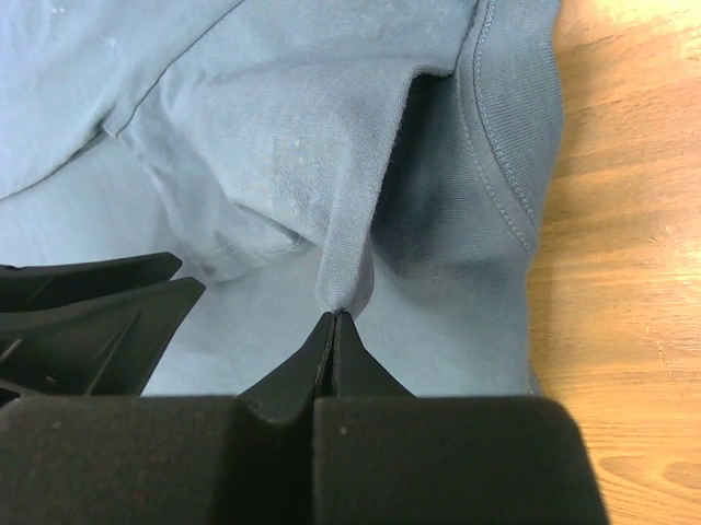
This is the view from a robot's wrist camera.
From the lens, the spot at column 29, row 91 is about 29.4 centimetres away.
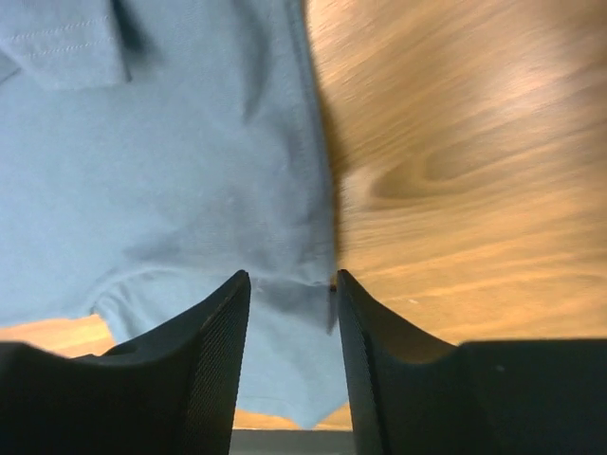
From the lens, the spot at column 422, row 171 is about 15.0 centimetres away.
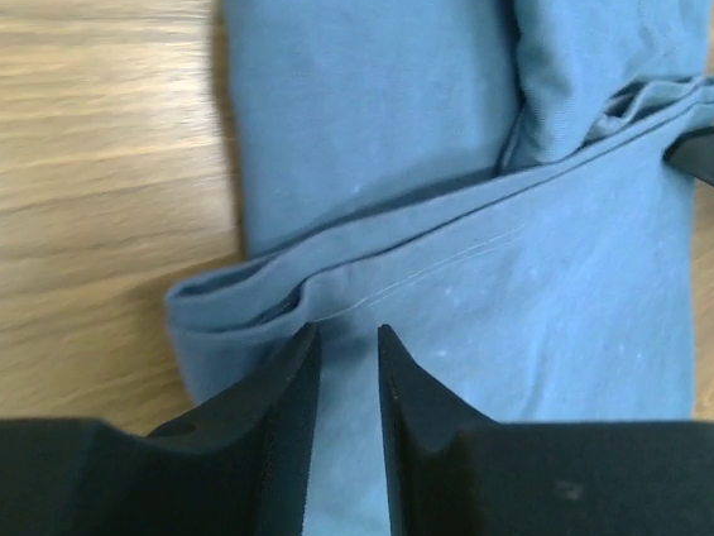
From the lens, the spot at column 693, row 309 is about 30.8 centimetres away.
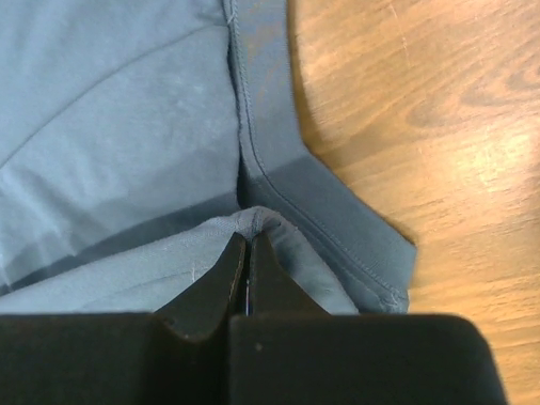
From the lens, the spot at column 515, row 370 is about 21.4 centimetres away.
